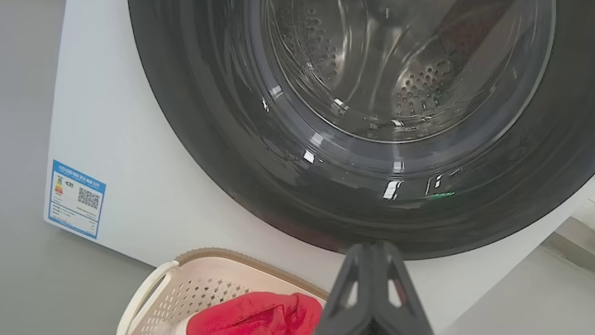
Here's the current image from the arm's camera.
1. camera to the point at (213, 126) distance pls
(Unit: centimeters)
45.3 centimeters
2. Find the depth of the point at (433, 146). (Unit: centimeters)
46.4 centimeters
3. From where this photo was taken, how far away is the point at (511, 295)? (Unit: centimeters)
101.3 centimeters
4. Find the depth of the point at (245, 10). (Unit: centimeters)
43.0 centimeters
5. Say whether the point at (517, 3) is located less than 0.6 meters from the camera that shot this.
Yes
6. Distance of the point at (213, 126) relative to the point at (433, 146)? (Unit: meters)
0.249 meters
